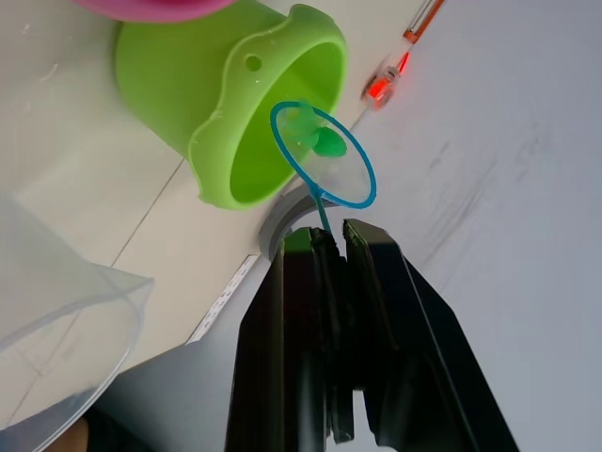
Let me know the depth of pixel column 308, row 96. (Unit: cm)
21.6 centimeters
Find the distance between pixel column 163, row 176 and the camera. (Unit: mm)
264 millimeters
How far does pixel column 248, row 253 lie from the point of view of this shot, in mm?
545 millimeters
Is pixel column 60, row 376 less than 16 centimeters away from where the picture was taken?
Nope
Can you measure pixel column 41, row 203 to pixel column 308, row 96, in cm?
15.5 centimeters
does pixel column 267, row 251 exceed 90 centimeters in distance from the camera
Nope
